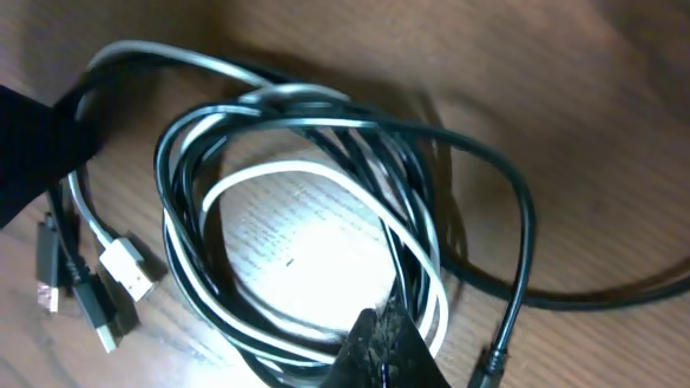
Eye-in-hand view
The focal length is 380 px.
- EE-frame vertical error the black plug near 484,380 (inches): down 1.8
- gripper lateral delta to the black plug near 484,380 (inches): right 1.6
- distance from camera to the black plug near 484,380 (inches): 5.6
